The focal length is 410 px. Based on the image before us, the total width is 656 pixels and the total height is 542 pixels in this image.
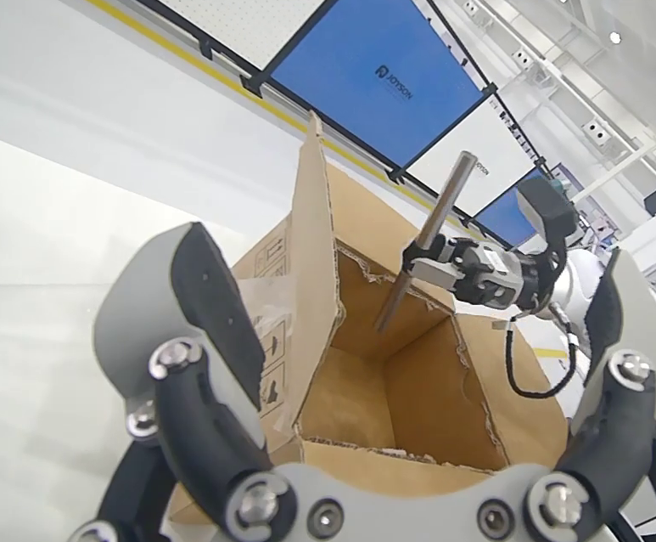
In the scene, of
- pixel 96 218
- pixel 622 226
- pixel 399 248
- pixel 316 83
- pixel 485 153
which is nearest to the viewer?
pixel 96 218

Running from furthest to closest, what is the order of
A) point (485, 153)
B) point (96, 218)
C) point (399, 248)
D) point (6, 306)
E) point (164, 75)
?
point (485, 153), point (164, 75), point (399, 248), point (96, 218), point (6, 306)

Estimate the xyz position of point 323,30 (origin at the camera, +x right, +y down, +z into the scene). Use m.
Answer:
(-0.041, -1.400, 2.275)

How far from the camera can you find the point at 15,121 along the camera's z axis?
1241 millimetres

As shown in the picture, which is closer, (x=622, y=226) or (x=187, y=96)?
(x=187, y=96)

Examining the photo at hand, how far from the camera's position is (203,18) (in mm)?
2085

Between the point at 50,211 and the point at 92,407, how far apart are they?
201mm

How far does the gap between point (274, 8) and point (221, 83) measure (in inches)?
19.42

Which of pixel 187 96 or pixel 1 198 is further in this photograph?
pixel 187 96

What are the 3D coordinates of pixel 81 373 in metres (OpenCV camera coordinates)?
(-0.205, 0.085, 0.383)

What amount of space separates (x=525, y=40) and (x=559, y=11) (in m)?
1.074

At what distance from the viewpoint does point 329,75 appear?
252.3 cm

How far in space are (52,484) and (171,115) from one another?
1.706 m

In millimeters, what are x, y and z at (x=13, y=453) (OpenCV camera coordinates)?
(-218, 126, 323)

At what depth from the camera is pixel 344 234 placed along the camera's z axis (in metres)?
0.487

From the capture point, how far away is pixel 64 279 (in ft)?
1.372

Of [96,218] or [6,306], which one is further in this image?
[96,218]

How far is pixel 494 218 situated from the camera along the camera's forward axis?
439.7 cm

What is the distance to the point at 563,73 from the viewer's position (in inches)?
287.24

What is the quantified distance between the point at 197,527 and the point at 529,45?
9.159m

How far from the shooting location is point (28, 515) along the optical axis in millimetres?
309

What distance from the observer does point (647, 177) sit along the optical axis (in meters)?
6.788

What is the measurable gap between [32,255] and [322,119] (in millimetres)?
2601
